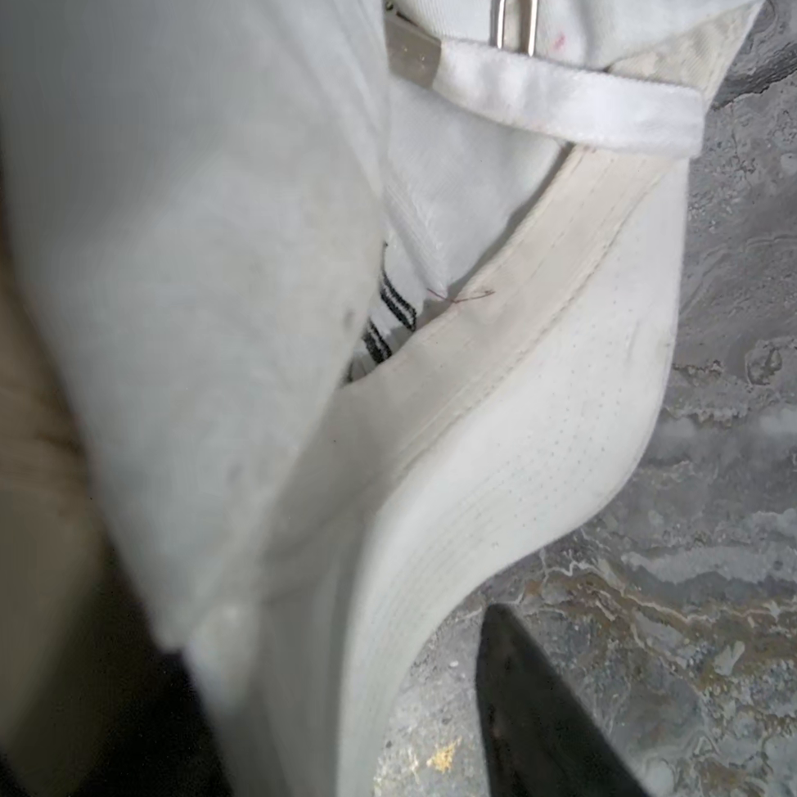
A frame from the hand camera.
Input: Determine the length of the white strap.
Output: Roughly 7.6cm
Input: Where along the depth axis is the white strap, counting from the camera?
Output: Roughly 14.5cm
